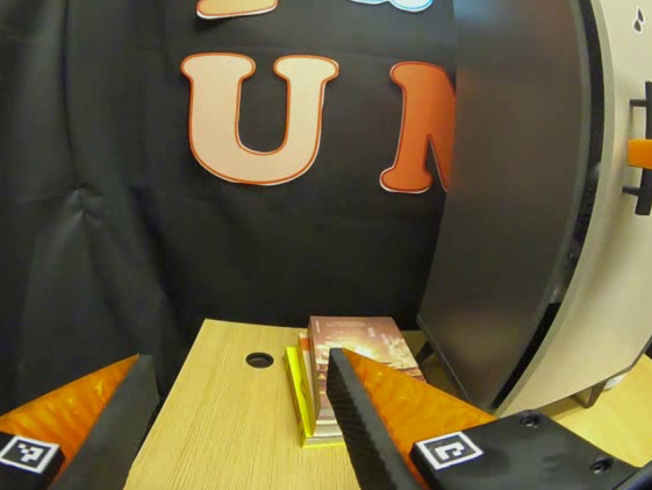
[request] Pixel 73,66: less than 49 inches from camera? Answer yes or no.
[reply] yes
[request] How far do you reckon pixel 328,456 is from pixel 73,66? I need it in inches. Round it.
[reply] around 40 inches
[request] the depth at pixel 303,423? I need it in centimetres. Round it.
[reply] around 55 centimetres
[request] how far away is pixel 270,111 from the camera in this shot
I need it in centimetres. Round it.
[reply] around 75 centimetres
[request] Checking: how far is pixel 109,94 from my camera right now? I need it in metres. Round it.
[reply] around 0.67 metres
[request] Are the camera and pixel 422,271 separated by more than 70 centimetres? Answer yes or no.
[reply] yes
